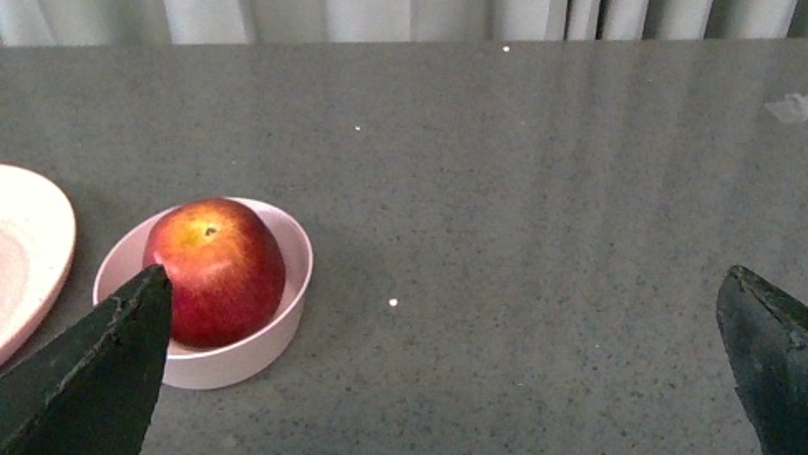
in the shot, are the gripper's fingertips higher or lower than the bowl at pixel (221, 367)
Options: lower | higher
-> higher
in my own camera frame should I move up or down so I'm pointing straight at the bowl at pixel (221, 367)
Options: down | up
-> down
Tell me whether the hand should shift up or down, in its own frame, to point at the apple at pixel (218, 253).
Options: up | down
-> down
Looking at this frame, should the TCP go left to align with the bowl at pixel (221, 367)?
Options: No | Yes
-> Yes
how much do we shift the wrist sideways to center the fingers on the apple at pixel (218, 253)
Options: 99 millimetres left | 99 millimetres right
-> 99 millimetres left
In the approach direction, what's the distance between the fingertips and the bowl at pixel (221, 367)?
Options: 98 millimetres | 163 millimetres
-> 163 millimetres
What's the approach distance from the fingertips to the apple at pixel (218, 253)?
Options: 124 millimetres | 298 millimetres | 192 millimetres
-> 192 millimetres
